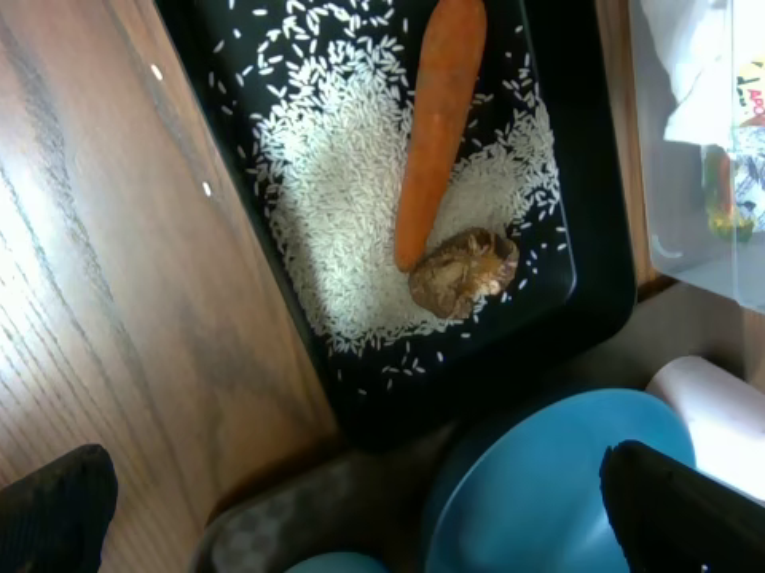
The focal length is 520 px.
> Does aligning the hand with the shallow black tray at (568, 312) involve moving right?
yes
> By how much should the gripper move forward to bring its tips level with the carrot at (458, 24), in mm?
around 193 mm
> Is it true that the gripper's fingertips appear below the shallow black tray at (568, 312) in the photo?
yes
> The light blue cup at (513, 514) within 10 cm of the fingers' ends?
no
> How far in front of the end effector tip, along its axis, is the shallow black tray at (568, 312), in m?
around 0.218 m
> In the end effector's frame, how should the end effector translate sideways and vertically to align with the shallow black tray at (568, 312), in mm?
right by 132 mm, down by 86 mm
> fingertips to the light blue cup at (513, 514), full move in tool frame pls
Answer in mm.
right by 111 mm, down by 241 mm, forward by 193 mm
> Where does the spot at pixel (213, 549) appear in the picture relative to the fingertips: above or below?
below
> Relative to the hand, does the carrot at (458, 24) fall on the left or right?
right
